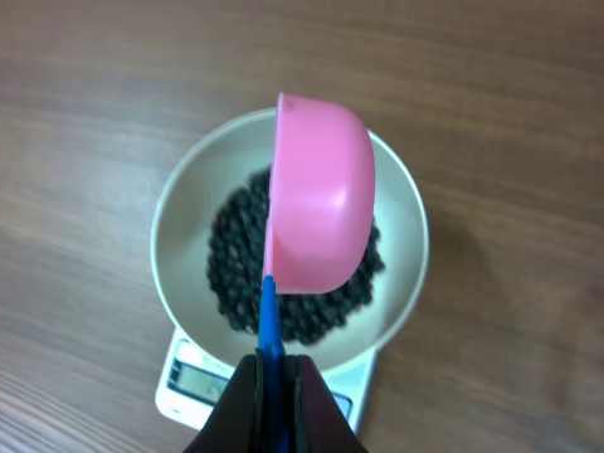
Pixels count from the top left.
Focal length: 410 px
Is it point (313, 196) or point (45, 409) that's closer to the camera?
Point (313, 196)

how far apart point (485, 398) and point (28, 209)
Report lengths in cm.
Approx. 43.9 centimetres

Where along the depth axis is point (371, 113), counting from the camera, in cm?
Approx. 37.0 centimetres

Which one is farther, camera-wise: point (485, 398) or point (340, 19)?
Point (340, 19)

